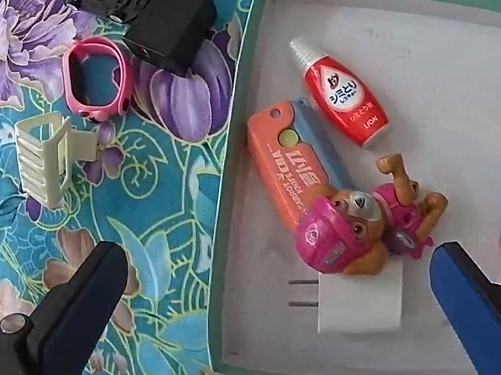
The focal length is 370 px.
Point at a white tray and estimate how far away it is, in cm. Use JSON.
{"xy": [488, 27], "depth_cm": 21.5}
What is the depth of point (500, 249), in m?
0.185
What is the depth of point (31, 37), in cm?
25.4
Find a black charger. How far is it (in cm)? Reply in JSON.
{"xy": [172, 27], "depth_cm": 21.3}
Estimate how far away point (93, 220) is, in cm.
21.5
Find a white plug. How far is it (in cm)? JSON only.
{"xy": [359, 298], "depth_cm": 16.6}
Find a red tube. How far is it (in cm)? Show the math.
Position in the image: (338, 91)
Opposite edges: (316, 105), (352, 73)
Span in the image = sqrt((352 - 316)^2 + (105 - 73)^2) = 48 px
Actual span ≈ 2.7 cm
Distance from the camera = focal length * actual span / span in the image = 370 * 2.7 / 48 = 20.8 cm
